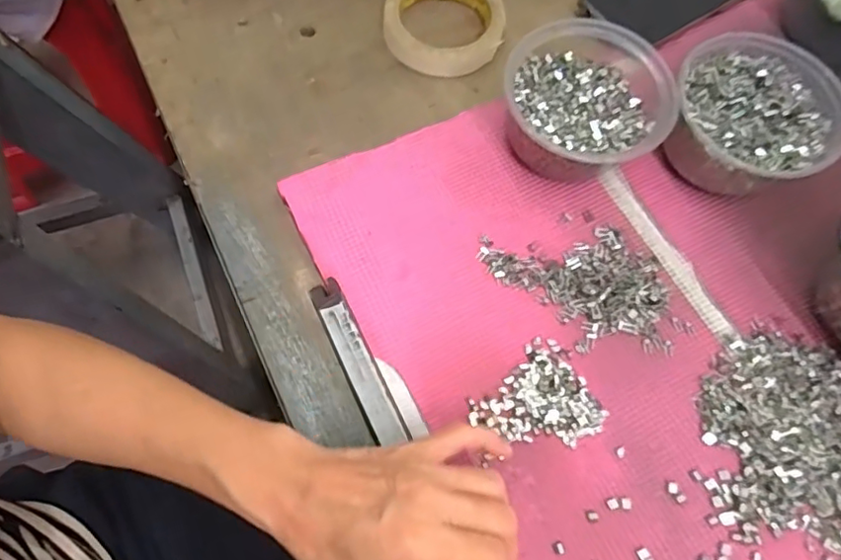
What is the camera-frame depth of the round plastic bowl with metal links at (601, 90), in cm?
42.3
